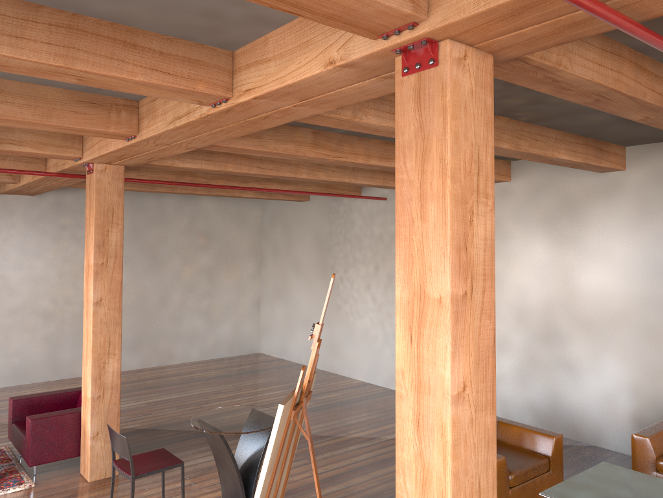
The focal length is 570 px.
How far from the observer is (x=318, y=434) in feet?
22.8

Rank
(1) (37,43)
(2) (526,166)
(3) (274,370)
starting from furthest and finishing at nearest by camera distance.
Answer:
(3) (274,370), (2) (526,166), (1) (37,43)

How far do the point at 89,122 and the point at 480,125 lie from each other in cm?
304

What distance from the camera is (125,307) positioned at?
10.4m

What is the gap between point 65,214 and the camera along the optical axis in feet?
32.2

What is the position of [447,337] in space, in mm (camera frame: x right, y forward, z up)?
(437, 2170, -435)

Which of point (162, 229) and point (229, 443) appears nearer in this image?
point (229, 443)

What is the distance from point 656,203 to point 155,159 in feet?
17.1

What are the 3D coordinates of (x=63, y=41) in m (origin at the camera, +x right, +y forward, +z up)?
(-1.27, 2.71, 0.85)

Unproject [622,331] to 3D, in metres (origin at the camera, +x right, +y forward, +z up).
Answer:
(3.23, 6.37, -1.21)

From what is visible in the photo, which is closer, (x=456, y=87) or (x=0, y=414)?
(x=456, y=87)

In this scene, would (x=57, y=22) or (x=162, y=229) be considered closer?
(x=57, y=22)

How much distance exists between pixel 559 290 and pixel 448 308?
17.5 ft

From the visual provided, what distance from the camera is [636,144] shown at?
20.5ft

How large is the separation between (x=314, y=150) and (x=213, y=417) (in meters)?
2.55

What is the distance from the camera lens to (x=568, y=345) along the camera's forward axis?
22.5ft

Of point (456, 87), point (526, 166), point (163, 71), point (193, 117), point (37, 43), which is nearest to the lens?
point (456, 87)

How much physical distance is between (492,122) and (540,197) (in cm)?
521

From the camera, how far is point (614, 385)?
642 cm

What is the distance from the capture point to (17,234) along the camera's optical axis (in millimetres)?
9355

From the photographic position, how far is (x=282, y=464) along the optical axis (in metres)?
2.95

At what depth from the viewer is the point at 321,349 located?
10550 millimetres

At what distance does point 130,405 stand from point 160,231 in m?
3.67
